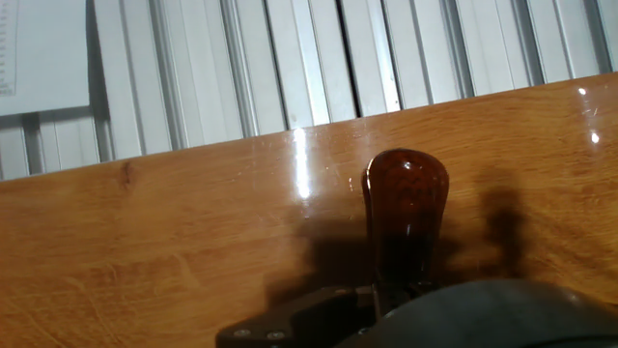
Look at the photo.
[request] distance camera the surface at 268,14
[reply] 28.2 cm.
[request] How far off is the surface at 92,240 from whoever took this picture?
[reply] 26.8 cm.
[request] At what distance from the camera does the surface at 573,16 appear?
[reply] 28.2 cm.
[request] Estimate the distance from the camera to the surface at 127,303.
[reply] 26.6 cm.
